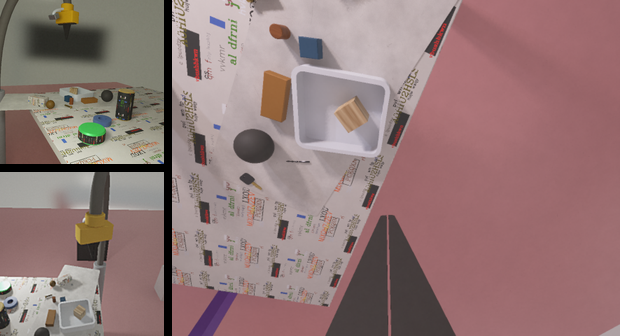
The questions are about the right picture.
- Is the ball at (254, 145) less than 95cm from the camera?
= yes
- How long would a straight line from the tray at (330, 96) to the key at (249, 180) be in centimetres? A rough figure will do. Digits only.
= 28
- Is the cylinder at (280, 31) further back in the scene than point (571, 240)?
= no
